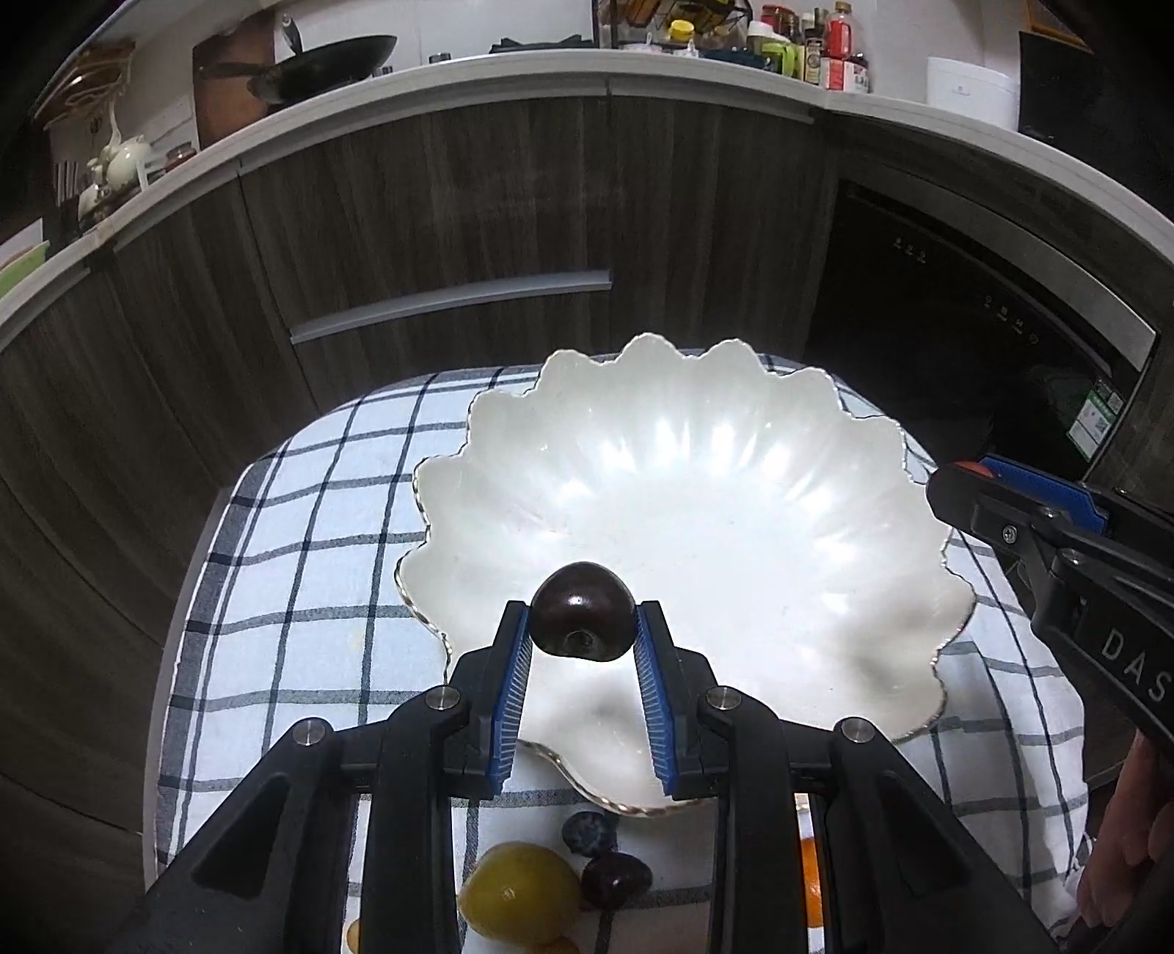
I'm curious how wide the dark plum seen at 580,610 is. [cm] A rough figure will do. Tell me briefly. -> Close to 3 cm.
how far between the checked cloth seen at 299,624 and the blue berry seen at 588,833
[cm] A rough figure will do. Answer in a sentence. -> My estimate is 20 cm.
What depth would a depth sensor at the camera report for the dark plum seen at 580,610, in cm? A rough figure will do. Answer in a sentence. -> That's 11 cm.
